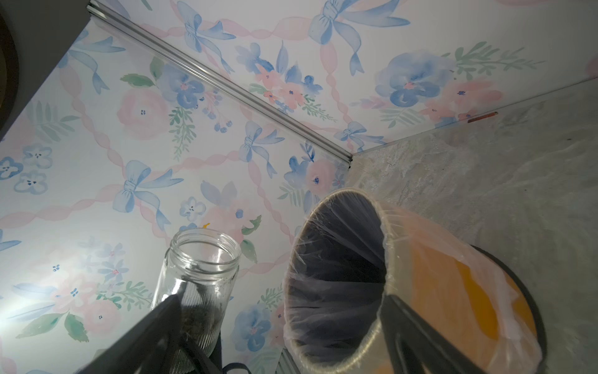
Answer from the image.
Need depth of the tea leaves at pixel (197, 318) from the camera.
20.0cm from the camera.
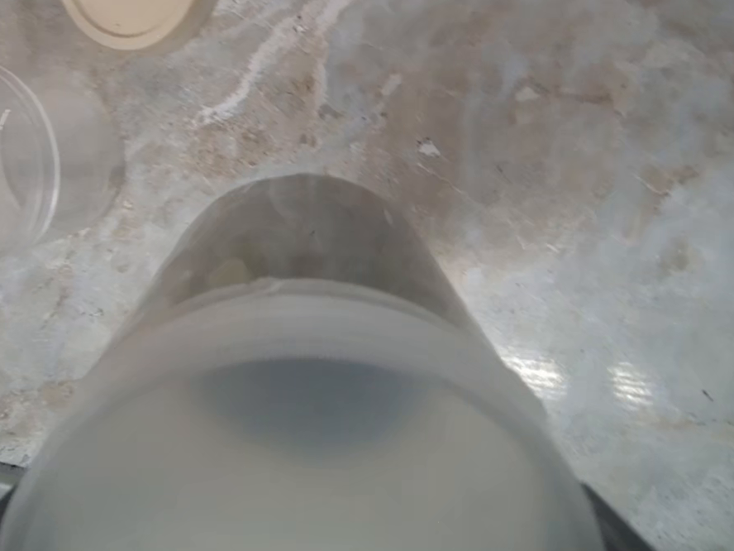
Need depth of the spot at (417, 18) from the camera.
22.2cm from the camera.
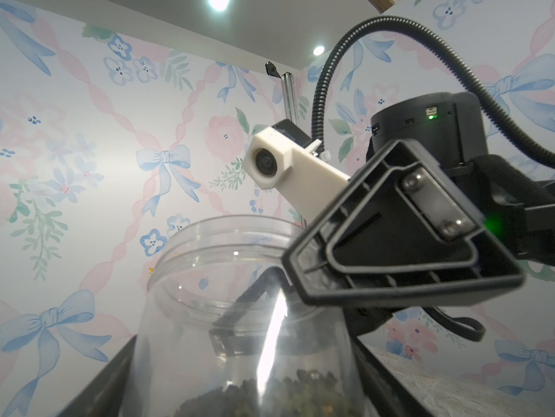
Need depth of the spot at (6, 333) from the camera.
34.1cm from the camera.
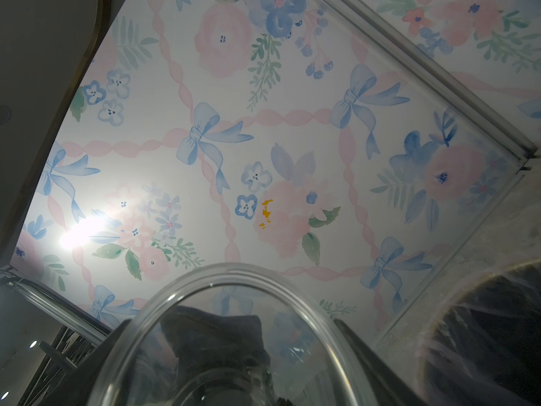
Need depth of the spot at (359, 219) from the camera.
62.9cm from the camera.
